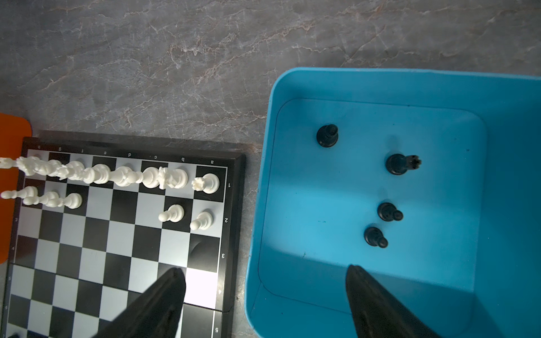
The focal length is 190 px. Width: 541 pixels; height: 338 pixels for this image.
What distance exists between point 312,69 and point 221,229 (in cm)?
15.0

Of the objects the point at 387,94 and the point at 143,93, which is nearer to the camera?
the point at 387,94

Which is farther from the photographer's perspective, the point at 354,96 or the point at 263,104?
the point at 263,104

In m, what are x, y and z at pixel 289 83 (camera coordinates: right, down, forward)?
(0.020, -0.063, 0.152)

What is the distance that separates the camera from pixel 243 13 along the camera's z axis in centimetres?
20.8

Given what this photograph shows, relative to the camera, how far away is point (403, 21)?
0.590 feet

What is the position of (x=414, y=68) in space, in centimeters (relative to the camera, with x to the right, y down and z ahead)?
(14.0, -8.6, 17.6)

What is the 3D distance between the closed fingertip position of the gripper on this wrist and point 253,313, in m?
0.071

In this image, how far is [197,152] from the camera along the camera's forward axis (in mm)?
191

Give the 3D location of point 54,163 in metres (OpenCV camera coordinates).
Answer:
(-0.236, -0.004, 0.213)

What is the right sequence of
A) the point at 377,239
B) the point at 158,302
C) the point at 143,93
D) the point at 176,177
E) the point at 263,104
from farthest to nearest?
the point at 143,93 > the point at 263,104 > the point at 176,177 > the point at 377,239 > the point at 158,302

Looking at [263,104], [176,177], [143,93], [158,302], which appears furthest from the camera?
[143,93]

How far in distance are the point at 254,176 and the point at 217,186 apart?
39 millimetres

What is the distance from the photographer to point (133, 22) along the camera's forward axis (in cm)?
23.1

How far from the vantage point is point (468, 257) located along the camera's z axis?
0.159 m

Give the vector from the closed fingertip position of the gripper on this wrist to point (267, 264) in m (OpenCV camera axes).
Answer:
(0.004, 0.039, 0.092)

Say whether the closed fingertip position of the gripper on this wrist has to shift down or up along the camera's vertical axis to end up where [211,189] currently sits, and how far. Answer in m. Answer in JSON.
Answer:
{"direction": "up", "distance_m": 0.031}

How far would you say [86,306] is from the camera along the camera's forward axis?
20.2 cm

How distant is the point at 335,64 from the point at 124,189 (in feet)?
0.818

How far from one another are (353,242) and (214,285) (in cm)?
13.6

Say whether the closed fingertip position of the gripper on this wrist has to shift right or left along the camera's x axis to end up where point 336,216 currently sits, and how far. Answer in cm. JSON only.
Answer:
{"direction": "right", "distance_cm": 6.9}

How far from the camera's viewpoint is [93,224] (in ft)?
0.675

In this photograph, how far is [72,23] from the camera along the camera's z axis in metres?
0.247

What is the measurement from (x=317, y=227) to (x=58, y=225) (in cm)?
28.5

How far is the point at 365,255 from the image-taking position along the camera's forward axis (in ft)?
0.566

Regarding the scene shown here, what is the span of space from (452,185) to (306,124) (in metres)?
0.135

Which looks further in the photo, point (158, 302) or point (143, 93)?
point (143, 93)
